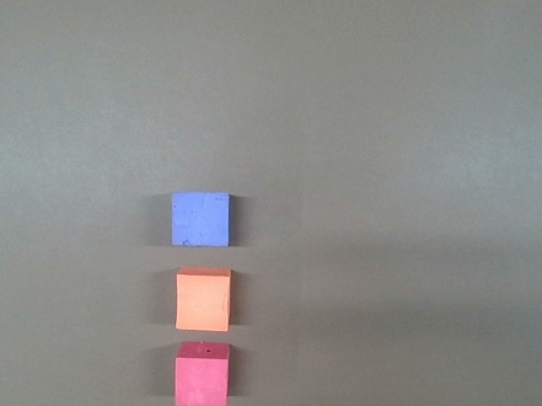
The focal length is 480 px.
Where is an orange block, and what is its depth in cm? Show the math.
Location: (203, 299)
Edges: (204, 268), (204, 330)
Size in pixels = 330 - 268 = 62 px
Physical size ≈ 6.9 cm
Depth = focal length * physical size / size in pixels = 480 * 6.9 / 62 = 53.4 cm
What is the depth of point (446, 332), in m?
0.61
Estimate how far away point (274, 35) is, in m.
0.56
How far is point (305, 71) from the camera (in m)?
0.56
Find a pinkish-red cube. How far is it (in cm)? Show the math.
Location: (203, 375)
Edges: (176, 374), (227, 374)
Size in pixels = 227 - 176 = 51 px
Physical size ≈ 5.9 cm
Depth = focal length * physical size / size in pixels = 480 * 5.9 / 51 = 55.5 cm
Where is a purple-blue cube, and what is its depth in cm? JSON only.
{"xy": [199, 220], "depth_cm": 52.2}
